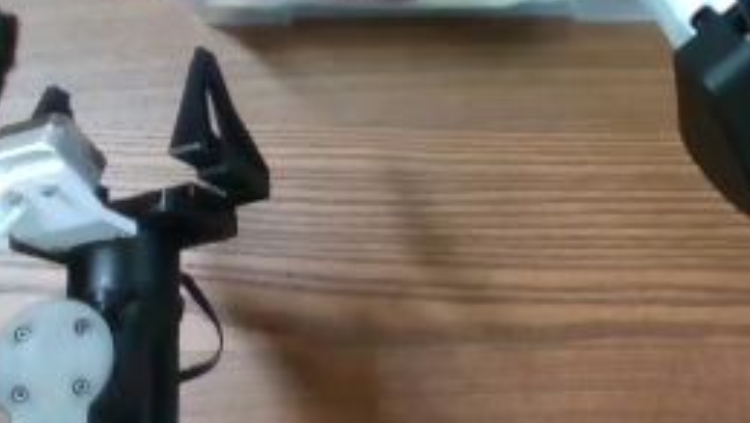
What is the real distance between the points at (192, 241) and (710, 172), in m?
0.288
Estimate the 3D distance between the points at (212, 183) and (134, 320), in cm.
8.0
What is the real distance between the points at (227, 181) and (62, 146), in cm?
12.3
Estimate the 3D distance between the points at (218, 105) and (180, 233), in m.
0.073
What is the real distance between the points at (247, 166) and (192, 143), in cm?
4.1
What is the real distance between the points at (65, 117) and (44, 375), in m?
0.216
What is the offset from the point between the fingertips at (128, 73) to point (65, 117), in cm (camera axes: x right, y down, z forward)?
-4.1, 2.6, 1.3
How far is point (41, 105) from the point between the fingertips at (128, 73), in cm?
5.1
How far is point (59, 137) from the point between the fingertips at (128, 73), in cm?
5.7
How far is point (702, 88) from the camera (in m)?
0.586
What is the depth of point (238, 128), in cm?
73.6
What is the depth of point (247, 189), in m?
0.722
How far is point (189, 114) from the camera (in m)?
0.699
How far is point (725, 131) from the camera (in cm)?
60.2
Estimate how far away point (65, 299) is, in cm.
60.0
